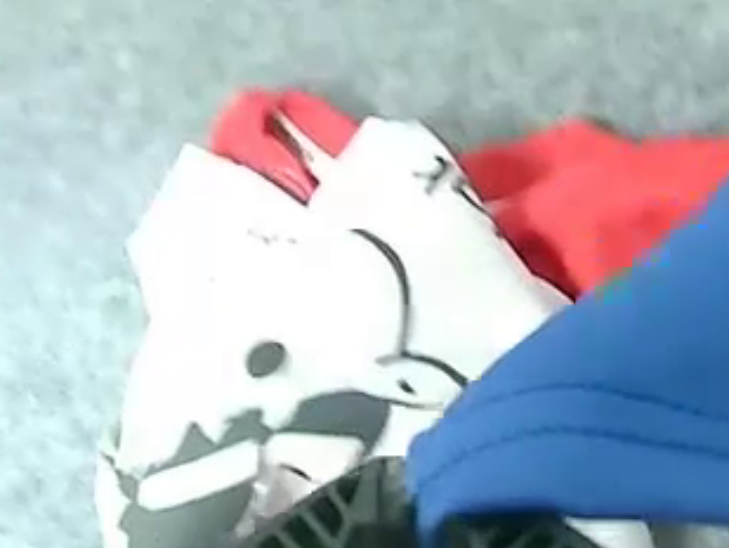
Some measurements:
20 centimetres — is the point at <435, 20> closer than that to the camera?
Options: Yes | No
No
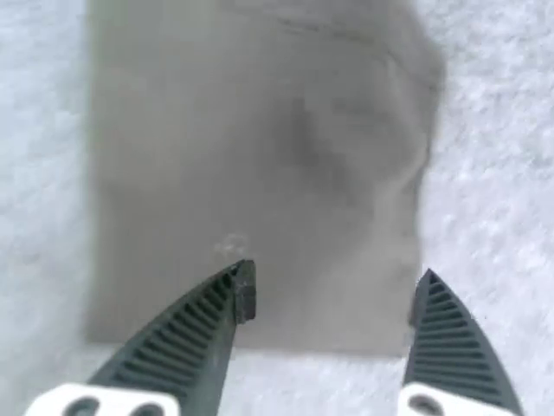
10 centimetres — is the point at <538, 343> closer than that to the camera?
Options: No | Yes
No
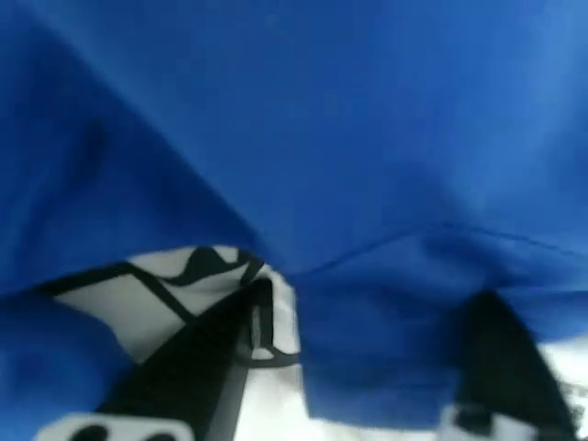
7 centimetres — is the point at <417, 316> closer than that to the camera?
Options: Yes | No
No
